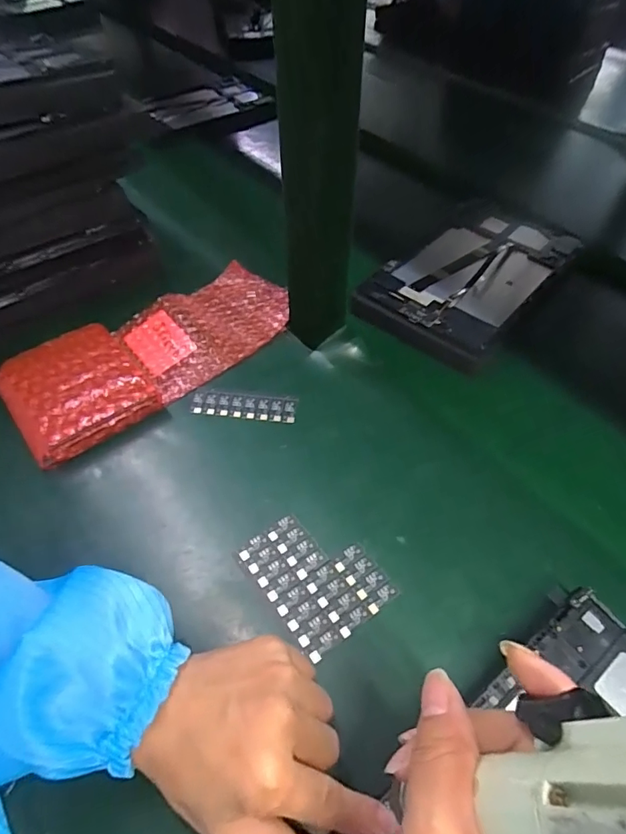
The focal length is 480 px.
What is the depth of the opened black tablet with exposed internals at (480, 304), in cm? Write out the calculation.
Edge pixels: (352, 311), (580, 243)
Actual size ≈ 26.1 cm
Apparent size = √((580 − 352)² + (311 − 243)²) = 238 px
Distance from the camera = focal length × actual size / apparent size = 480 × 26.1 / 238 = 52.6 cm
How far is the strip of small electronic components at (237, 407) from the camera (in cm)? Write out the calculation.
Edge pixels: (191, 401), (295, 412)
Actual size ≈ 9.5 cm
Apparent size = √((295 − 191)² + (412 − 401)²) = 105 px
Distance from the camera = focal length × actual size / apparent size = 480 × 9.5 / 105 = 43.4 cm
